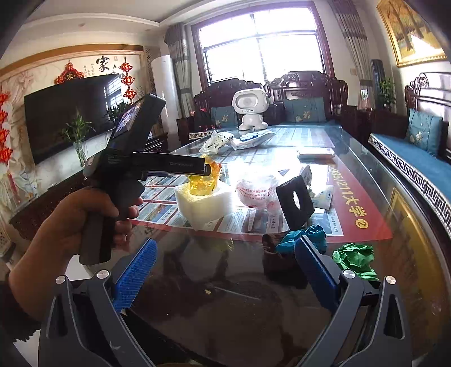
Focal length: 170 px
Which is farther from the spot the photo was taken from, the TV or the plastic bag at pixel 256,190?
The TV lies farther out.
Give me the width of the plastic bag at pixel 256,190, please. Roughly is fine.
About 0.06 meters.
